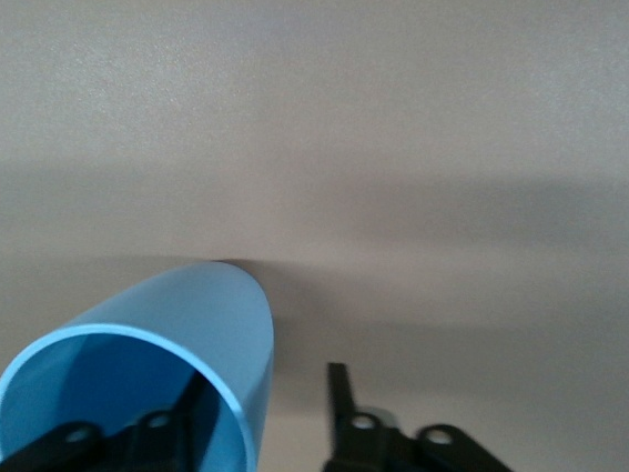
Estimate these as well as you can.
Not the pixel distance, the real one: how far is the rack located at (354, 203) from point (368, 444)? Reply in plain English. I'd need a view that shows the rack, and this one doesn't.
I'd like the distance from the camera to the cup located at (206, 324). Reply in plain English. About 13.1 cm.
